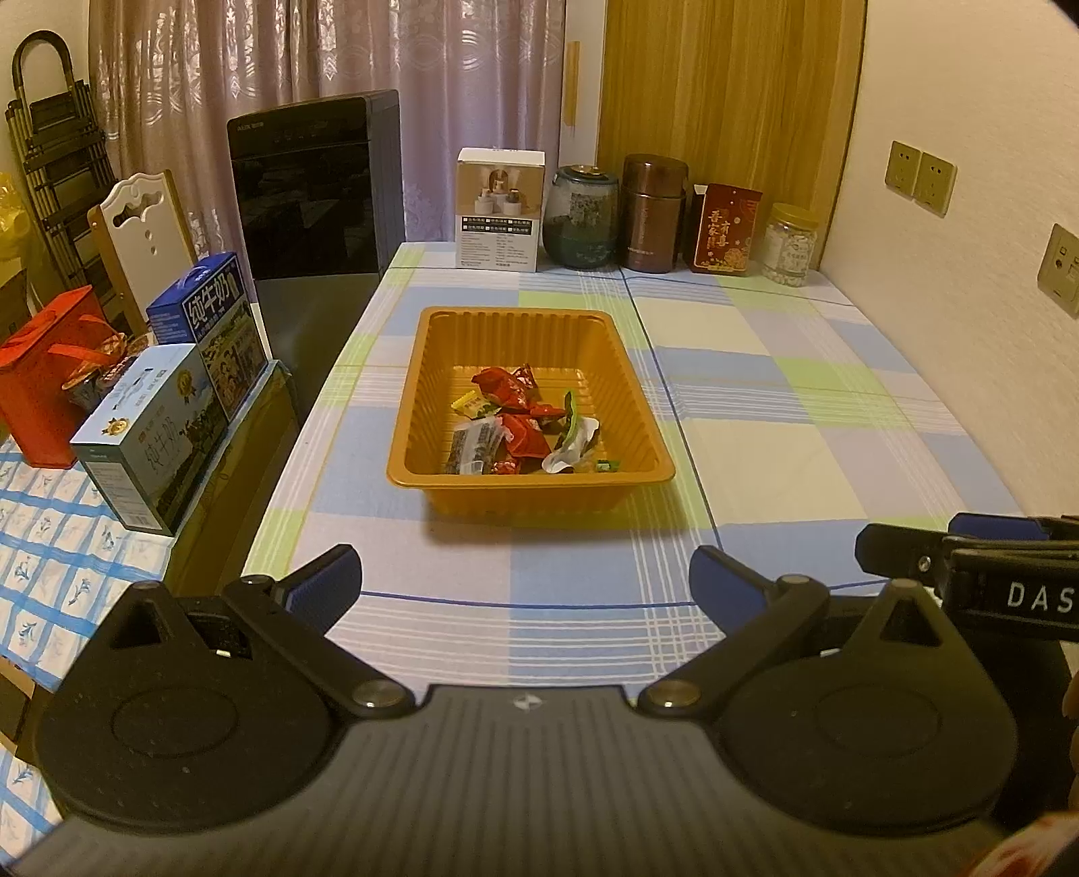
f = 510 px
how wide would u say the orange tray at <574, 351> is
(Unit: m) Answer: 0.215
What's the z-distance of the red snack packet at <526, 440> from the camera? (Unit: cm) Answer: 45.0
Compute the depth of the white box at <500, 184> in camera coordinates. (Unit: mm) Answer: 700
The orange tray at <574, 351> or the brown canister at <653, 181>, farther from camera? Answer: brown canister
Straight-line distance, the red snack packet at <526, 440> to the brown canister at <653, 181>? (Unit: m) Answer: 0.538
